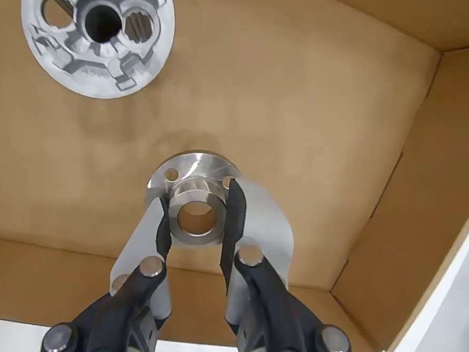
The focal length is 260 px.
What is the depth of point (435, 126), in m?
0.170
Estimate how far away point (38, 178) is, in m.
0.176
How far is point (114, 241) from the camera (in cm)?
19.7
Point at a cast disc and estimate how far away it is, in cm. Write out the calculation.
Position in the image: (99, 65)
Endpoints: (20, 15), (174, 15)
Size in pixels = 174 - 20 = 154 px
Real size ≈ 6.0 cm
Depth = focal length * real size / size in pixels = 260 * 6.0 / 154 = 10.1 cm
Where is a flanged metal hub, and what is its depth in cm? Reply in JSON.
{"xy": [193, 170], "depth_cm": 13.3}
